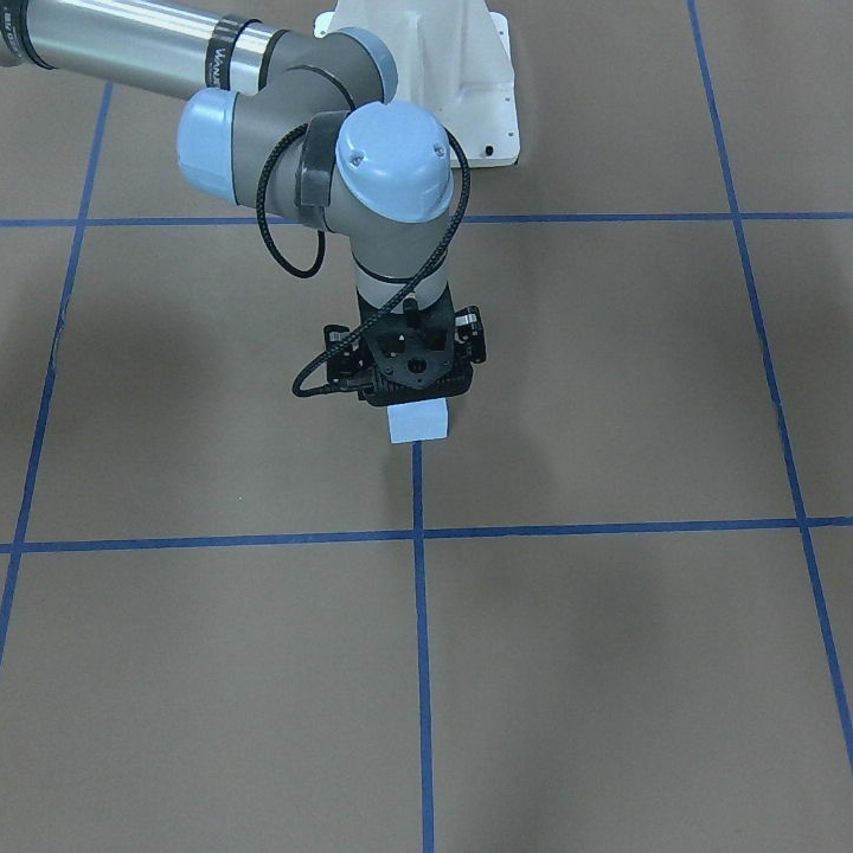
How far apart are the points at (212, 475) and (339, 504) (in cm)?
13.6
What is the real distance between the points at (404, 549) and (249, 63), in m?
0.460
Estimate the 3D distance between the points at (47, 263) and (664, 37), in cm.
86.2
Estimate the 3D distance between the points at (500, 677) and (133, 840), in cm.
34.9
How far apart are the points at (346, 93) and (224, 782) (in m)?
0.597
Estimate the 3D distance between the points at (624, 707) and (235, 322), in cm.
58.4
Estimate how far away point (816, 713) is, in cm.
77.8
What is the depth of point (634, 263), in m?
0.985
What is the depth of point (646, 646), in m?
0.801
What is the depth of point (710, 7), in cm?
118.3
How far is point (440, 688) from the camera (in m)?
0.775
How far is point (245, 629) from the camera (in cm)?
78.8
